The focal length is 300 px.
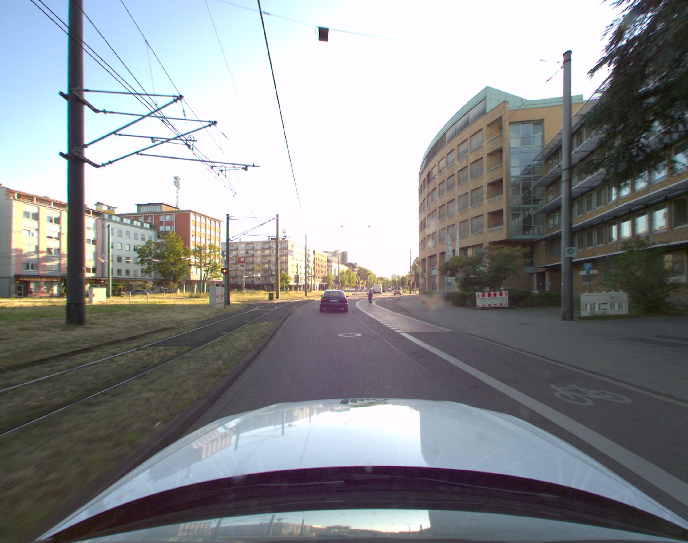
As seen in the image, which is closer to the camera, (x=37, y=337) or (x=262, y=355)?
(x=262, y=355)

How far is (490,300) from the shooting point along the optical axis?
18.2 metres

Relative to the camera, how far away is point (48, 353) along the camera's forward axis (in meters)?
6.45

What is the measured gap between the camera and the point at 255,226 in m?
24.2

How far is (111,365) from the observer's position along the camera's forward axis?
19.1 feet

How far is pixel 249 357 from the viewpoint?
20.1ft

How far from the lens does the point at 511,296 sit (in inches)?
763

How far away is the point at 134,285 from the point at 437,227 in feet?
204

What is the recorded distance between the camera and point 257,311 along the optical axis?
1847 cm

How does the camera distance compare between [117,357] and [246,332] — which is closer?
[117,357]

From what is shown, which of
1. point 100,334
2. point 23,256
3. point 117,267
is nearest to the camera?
point 100,334

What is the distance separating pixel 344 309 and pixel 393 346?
36.5 feet

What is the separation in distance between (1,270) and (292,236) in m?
60.8

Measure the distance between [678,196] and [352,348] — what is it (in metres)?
22.0

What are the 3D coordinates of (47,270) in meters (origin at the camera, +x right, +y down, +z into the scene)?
(-54.27, 0.03, 58.34)

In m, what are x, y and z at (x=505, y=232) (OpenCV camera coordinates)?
(18.16, -4.33, 32.58)

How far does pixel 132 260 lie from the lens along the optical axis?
74350mm

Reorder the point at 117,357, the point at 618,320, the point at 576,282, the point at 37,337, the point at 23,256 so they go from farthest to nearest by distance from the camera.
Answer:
the point at 23,256
the point at 576,282
the point at 618,320
the point at 37,337
the point at 117,357

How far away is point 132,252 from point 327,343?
8311cm

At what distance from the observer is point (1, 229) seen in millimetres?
54644

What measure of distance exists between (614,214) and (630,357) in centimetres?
2209

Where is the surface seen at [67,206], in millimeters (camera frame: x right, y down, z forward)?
(-7922, -1829, 9200)

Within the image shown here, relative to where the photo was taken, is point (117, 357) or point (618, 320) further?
point (618, 320)
